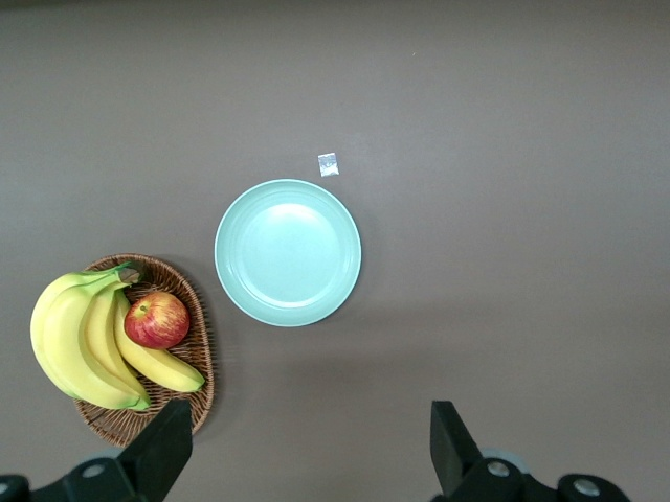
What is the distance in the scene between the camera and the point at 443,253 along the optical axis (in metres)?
0.554

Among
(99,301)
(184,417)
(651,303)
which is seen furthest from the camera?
(651,303)

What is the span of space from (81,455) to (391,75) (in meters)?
0.714

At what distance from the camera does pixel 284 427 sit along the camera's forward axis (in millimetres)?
583

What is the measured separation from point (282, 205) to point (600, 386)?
0.504m

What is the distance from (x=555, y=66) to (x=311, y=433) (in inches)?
23.73

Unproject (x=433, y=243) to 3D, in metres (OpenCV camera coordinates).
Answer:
(0.130, -0.017, 0.554)

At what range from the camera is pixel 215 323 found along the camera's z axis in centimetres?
57.9

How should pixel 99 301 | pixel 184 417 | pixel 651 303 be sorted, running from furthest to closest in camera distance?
pixel 651 303 > pixel 99 301 > pixel 184 417

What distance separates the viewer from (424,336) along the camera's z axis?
562mm

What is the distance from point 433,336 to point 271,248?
0.255 metres

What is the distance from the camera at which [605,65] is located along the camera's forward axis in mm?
526

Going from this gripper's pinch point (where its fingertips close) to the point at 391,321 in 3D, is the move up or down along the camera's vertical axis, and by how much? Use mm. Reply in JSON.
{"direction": "down", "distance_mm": 29}

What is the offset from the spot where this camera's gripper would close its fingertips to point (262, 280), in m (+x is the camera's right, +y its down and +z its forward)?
(-0.095, -0.027, 0.398)

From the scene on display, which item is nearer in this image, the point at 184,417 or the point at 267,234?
the point at 184,417

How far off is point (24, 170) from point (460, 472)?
699mm

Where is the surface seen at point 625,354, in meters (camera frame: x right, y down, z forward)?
(0.392, 0.135, 0.549)

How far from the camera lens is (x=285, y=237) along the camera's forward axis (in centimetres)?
55.9

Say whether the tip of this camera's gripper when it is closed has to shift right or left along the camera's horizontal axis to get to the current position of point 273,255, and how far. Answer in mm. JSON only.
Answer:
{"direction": "left", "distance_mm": 79}

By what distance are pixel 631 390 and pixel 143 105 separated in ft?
2.570

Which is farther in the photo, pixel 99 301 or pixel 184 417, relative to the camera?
pixel 99 301

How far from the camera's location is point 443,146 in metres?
0.545

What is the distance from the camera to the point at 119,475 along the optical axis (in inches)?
4.01

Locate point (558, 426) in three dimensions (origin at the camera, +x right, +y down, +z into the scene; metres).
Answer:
(0.307, 0.238, 0.560)

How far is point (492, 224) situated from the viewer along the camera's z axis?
54.7 cm

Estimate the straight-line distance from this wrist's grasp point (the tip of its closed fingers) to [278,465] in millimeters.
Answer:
494
